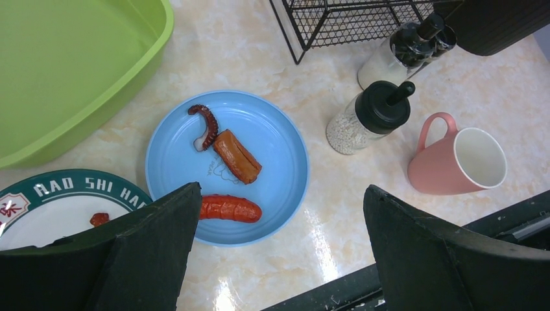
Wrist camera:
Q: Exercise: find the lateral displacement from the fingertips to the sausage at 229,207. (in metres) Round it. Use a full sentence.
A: The left-right offset of the sausage at 229,207 with respect to the end effector is 0.06 metres left.
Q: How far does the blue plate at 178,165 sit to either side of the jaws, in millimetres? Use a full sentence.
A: The sideways correction needed to align the end effector with the blue plate at 178,165 is 126 millimetres left.
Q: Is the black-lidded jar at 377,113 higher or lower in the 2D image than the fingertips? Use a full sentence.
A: In the 2D image, the black-lidded jar at 377,113 appears higher than the fingertips.
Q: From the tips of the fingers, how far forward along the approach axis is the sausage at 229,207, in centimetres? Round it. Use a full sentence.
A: Along the gripper's pointing direction, the sausage at 229,207 lies ahead of the fingertips by 8 centimetres.
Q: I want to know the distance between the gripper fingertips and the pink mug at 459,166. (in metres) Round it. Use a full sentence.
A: The pink mug at 459,166 is located 0.29 metres from the end effector's fingertips.
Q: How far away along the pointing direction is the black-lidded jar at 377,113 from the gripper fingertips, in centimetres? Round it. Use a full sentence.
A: Along the gripper's pointing direction, the black-lidded jar at 377,113 lies ahead of the fingertips by 16 centimetres.
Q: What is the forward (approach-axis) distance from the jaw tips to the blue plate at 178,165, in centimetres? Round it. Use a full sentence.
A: In the gripper's forward direction, the gap from the tips to the blue plate at 178,165 measures 13 centimetres.
